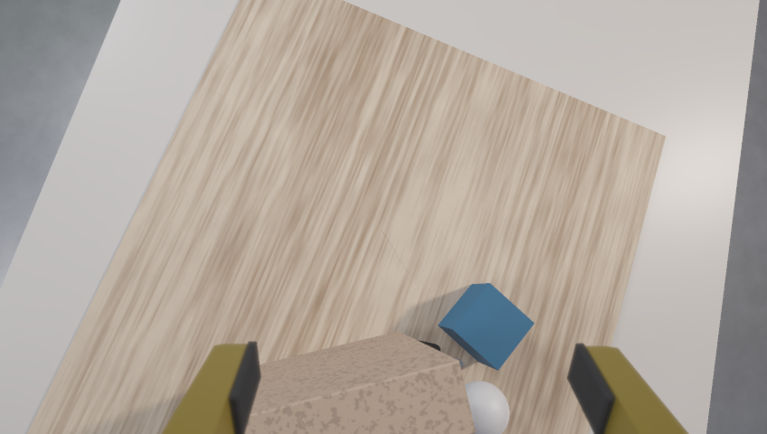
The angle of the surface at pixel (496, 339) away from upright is 90°.
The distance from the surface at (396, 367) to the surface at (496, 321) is 14.2 cm.
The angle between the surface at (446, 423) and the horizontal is 0°.
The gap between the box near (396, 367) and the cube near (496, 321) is 3.3 cm.
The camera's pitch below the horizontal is 78°.
